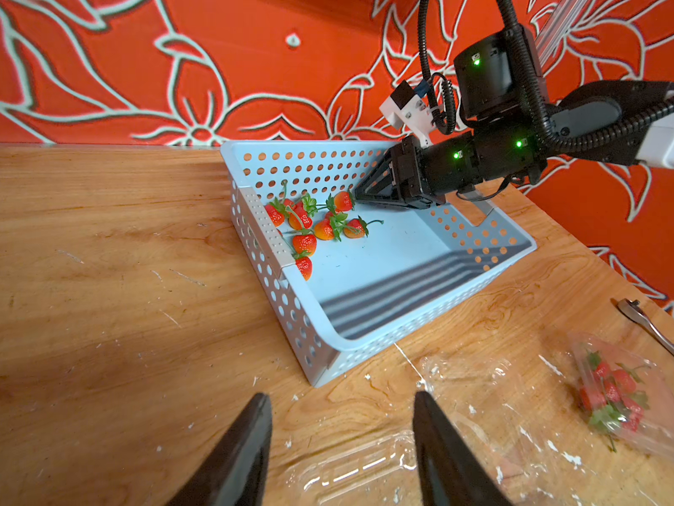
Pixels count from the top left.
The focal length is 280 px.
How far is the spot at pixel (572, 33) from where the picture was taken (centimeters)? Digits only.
56.6

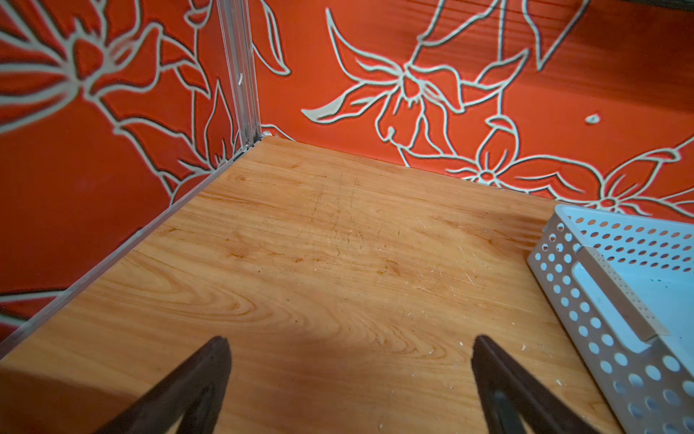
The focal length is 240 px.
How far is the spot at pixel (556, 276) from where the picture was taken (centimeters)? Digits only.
27.1

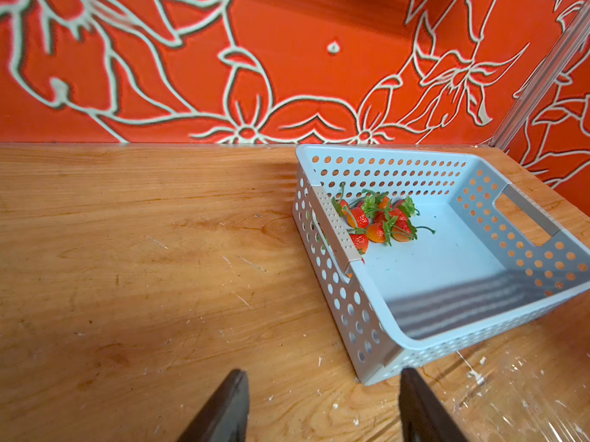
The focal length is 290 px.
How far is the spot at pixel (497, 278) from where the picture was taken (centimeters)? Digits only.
34.2

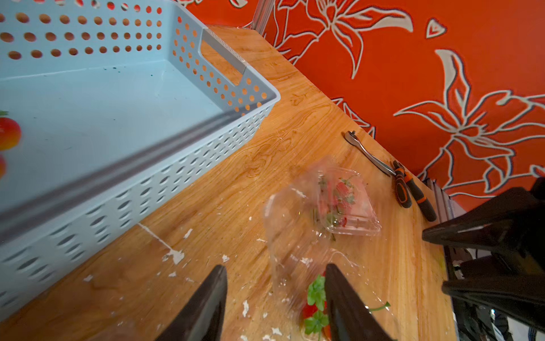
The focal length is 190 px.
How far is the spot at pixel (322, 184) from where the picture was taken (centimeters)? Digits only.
27.7

